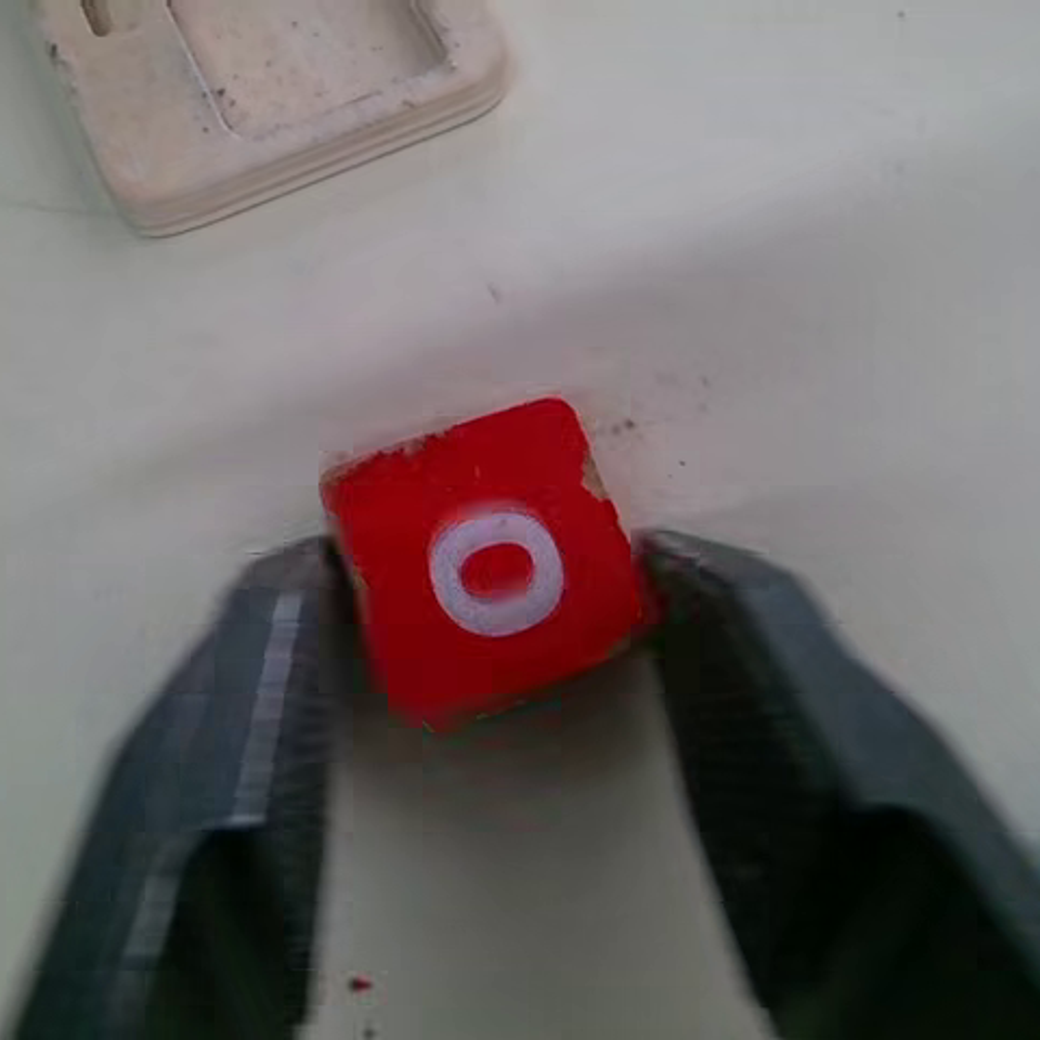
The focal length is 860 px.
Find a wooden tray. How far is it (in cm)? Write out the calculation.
Position in the image: (217, 107)
Edge pixels: (79, 118), (473, 118)
Size in the image = 473 − 79 = 394 px
Real size ≈ 5.6 cm
Distance from the camera = focal length × real size / size in the image = 860 × 5.6 / 394 = 12.2 cm
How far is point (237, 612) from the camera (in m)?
0.085
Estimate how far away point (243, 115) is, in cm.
12.1
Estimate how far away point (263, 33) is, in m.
0.126
